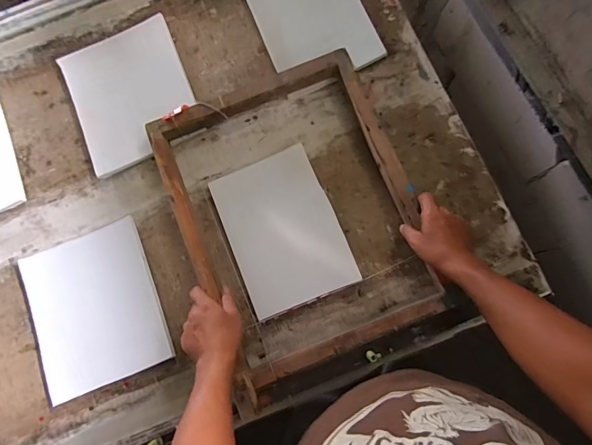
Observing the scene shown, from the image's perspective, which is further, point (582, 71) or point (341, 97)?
point (582, 71)

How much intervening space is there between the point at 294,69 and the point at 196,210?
0.317 m

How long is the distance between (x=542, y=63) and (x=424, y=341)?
0.768 m

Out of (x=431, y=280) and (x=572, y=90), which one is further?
(x=572, y=90)

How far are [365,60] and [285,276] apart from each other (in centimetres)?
43.6

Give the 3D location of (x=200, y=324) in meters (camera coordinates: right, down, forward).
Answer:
(-0.145, 0.155, 0.601)

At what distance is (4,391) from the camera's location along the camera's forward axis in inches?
26.70

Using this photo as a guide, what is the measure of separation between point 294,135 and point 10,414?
0.690 meters

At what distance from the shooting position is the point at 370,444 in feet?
1.291

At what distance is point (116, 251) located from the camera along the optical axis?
712mm

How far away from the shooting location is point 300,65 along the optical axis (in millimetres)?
737

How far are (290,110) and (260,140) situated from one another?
0.266ft

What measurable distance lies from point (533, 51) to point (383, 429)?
3.205 feet

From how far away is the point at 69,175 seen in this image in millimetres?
754

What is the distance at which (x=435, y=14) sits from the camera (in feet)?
3.725

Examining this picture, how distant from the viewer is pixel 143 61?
0.733 metres

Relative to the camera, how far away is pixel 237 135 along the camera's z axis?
0.761 meters

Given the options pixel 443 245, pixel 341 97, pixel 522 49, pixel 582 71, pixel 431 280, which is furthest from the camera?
pixel 522 49

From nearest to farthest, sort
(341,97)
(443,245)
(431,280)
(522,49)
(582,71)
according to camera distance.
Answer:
(443,245)
(431,280)
(341,97)
(582,71)
(522,49)

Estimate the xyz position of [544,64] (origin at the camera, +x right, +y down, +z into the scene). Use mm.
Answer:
(602, -383, 955)

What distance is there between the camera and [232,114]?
2.408 ft

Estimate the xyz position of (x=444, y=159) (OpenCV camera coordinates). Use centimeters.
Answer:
(27.4, -11.6, 73.0)

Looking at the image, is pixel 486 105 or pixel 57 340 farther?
pixel 486 105
